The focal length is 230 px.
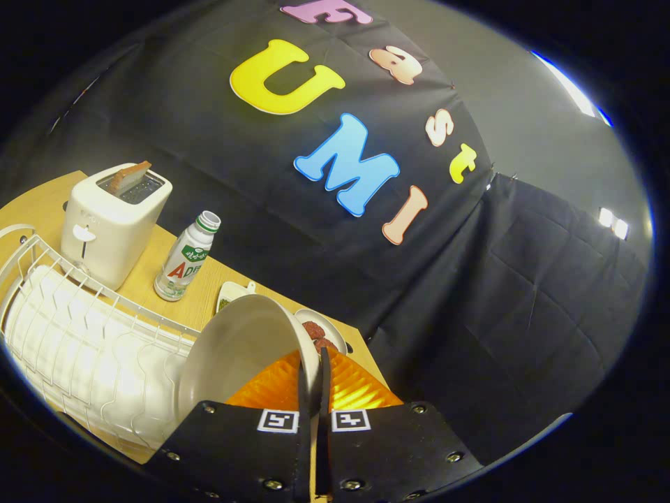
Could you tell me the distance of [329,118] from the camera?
653 millimetres

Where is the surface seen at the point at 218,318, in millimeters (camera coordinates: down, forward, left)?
(77, 200, 117)

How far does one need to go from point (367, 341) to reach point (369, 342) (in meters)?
0.017

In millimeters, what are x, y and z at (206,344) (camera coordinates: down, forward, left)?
(114, 198, 136)

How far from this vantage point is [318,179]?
29.57 inches

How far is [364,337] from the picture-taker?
117.9cm

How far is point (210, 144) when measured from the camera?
0.536 m

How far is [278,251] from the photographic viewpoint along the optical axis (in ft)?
2.680

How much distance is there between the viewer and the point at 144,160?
44.6cm

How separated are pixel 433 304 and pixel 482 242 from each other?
0.466 meters

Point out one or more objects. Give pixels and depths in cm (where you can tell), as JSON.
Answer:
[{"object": "cream toaster", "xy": [110, 224]}, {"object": "wooden worktop", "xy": [40, 202]}, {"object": "white plate", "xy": [240, 350]}, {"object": "white wire dish rack", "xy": [90, 342]}, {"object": "little dish", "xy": [323, 332], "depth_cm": 59.8}, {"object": "clear bottle", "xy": [188, 259]}]

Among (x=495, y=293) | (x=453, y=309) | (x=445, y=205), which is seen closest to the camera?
(x=495, y=293)

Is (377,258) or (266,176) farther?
(377,258)

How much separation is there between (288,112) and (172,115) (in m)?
0.366

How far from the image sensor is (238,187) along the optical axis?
2.130ft

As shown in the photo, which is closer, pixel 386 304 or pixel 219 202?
pixel 219 202

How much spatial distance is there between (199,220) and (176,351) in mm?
226

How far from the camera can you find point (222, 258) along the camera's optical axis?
0.737m
